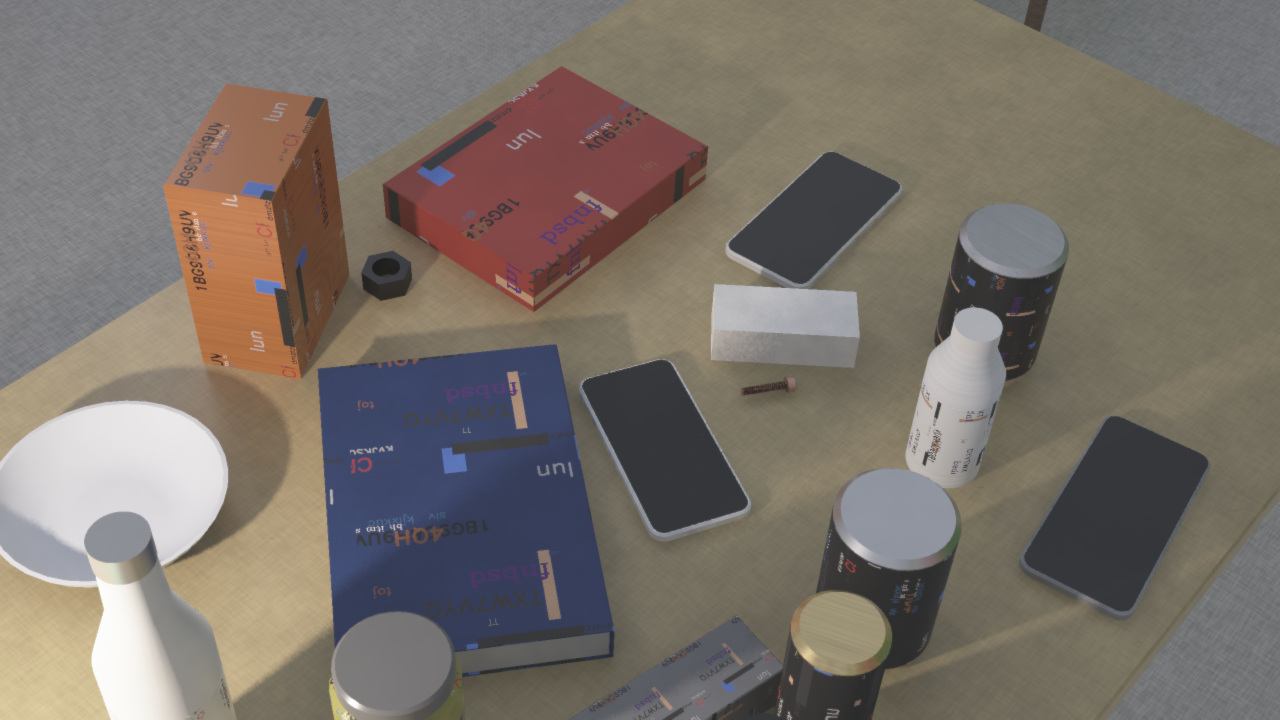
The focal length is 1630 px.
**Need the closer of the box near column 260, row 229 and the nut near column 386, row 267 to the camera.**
The box.

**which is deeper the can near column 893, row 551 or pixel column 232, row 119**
Pixel column 232, row 119.

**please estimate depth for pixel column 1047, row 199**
About 1.299 m.

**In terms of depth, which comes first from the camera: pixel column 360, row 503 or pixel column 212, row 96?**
Pixel column 360, row 503.

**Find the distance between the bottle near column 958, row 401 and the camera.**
About 1.029 m.

